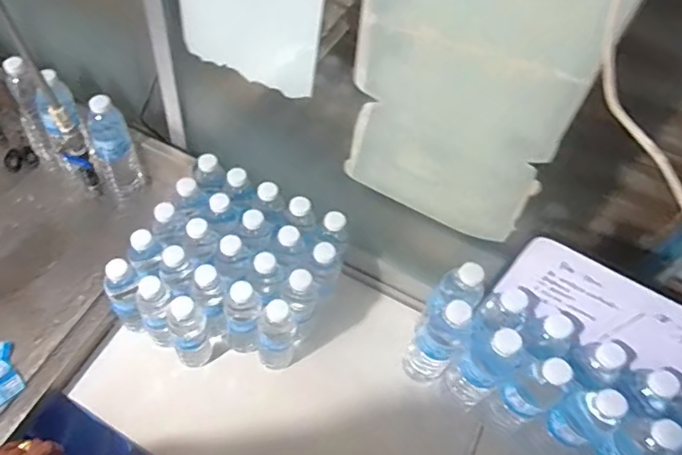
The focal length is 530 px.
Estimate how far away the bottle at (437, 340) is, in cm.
76.9
